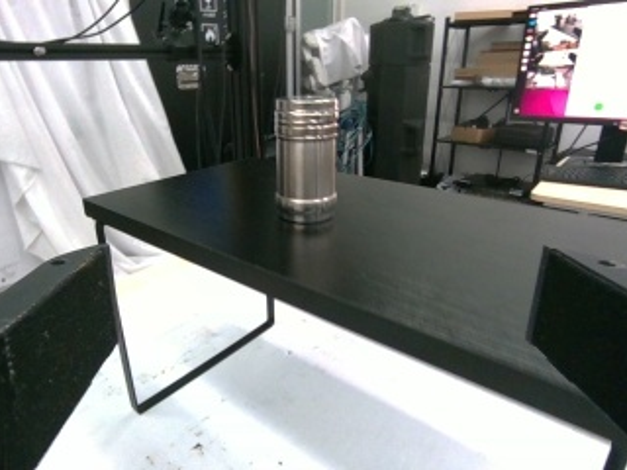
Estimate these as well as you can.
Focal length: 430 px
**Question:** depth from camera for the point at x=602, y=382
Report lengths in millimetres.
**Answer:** about 80 mm

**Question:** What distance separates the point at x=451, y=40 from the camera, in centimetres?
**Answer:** about 307.3 cm

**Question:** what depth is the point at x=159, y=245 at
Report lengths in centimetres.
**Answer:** about 27.7 cm

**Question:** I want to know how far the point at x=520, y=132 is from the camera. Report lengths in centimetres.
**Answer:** about 278.0 cm

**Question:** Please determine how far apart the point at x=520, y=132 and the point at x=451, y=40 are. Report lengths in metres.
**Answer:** about 0.852 m

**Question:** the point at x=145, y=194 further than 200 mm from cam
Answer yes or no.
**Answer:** yes

